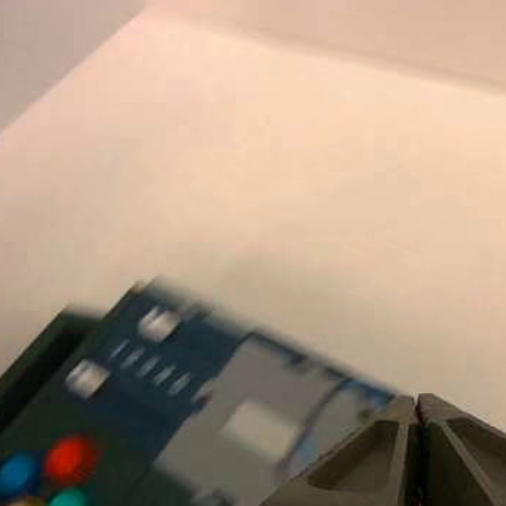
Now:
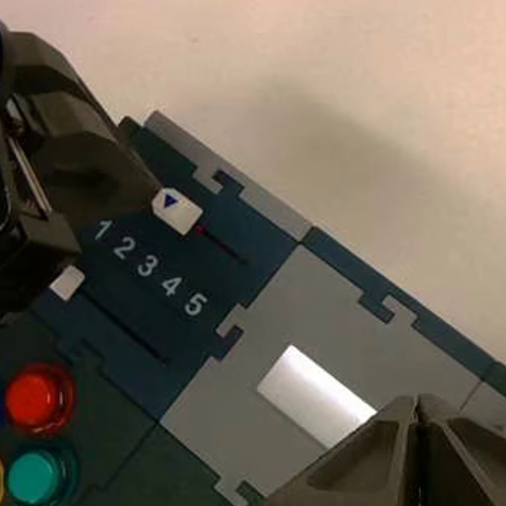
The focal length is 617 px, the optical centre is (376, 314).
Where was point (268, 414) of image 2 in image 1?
[231, 445]
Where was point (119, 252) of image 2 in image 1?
[129, 360]
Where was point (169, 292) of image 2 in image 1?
[164, 378]
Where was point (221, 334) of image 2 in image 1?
[197, 400]
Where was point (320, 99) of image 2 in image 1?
[267, 275]
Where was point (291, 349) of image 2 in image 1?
[245, 401]
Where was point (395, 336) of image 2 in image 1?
[313, 382]
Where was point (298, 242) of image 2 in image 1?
[244, 338]
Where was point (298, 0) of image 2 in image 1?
[250, 220]
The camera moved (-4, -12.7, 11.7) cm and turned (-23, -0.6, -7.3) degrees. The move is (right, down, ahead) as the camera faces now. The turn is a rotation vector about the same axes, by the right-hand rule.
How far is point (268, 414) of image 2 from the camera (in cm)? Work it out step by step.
Match in image 1: (231, 445)
Lens distortion: small
Corrected for the turn = (231, 445) rotated by (23, 0.6, 7.3) degrees = (238, 175)
Disparity in y = 175 - 414 = -239 px
Pixels from centre = 175 - 314 = -139 px
Depth = (focal length * move down - pixels from centre * move ahead) / disparity = (617 * (-12.7) - (-139) * 11.7) / (-239) = (-7835.9 - (-1626.3)) / (-239) = -6209.6 / (-239) = 26.0 cm
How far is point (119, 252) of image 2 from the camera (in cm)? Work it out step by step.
Match in image 1: (129, 360)
Lens distortion: small
Corrected for the turn = (129, 360) rotated by (23, 0.6, 7.3) degrees = (134, 71)
Disparity in y = 71 - 252 = -181 px
Pixels from centre = 71 - 314 = -243 px
Depth = (focal length * move down - pixels from centre * move ahead) / disparity = (617 * (-12.7) - (-243) * 11.7) / (-181) = (-7835.9 - (-2843.1)) / (-181) = -4992.8 / (-181) = 27.6 cm
